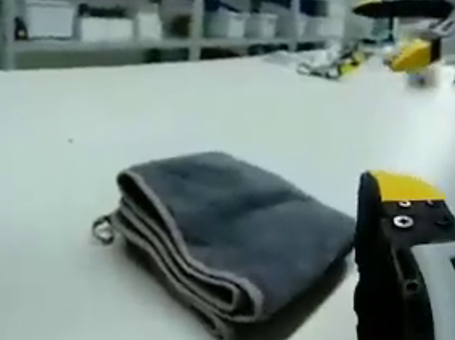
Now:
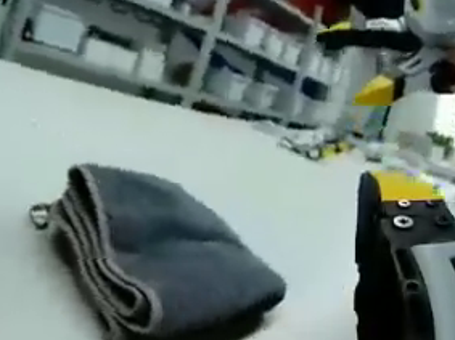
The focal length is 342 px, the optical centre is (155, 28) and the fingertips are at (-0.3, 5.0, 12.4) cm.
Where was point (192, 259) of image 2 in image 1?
[267, 230]
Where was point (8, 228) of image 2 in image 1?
[75, 249]
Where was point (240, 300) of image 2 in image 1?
[326, 255]
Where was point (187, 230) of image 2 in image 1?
[250, 200]
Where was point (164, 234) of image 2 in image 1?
[231, 213]
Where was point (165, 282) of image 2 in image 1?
[252, 266]
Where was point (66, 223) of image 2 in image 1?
[133, 232]
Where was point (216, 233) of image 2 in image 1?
[278, 193]
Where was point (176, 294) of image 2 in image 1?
[266, 274]
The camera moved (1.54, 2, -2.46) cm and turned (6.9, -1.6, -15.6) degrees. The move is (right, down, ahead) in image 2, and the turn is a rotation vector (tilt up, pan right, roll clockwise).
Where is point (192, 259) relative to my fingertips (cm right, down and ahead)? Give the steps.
Match in image 1: (267, 230)
Lens distortion: large, but it has little effect on this depth
Corrected for the turn = (267, 230) rotated by (-6.9, 1.6, 15.6) degrees = (218, 319)
Shift in y = 319 − 259 = 60 px
Pixels from centre = 319 − 28 = 291 px
Depth = (focal length × move down − pixels from centre × move ahead) ÷ shift = (342 × 2 − 291 × (-2.46)) ÷ 60 = (684 − (-715.86)) ÷ 60 = 1399.86 ÷ 60 = 23.3 cm
Right of the camera ≈ 3.0 cm
Down from the camera ≈ 19.0 cm
Offset = (right, down, depth) − fingertips = (3.0, 19.0, 23.3) − (-0.3, 5.0, 12.4) = (3.3, 14.0, 10.9) cm
Is that point where the fingertips would close? no
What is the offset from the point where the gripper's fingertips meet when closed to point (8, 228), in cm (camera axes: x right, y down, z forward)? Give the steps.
Match in image 1: (75, 249)
Lens distortion: large, but it has little effect on this depth
Corrected for the turn = (75, 249) rotated by (-6.9, 1.6, 15.6) degrees = (12, 278)
Shift in y = 278 − 228 = 50 px
Pixels from centre = 278 − 28 = 250 px
Depth = (focal length × move down − pixels from centre × move ahead) ÷ shift = (342 × 2 − 250 × (-2.46)) ÷ 50 = (684 − (-615)) ÷ 50 = 1299 ÷ 50 = 26.0 cm
Right of the camera ≈ -13.8 cm
Down from the camera ≈ 18.9 cm
Offset = (right, down, depth) − fingertips = (-13.8, 18.9, 26.0) − (-0.3, 5.0, 12.4) = (-13.5, 13.9, 13.6) cm
Is that point where the fingertips would close? no
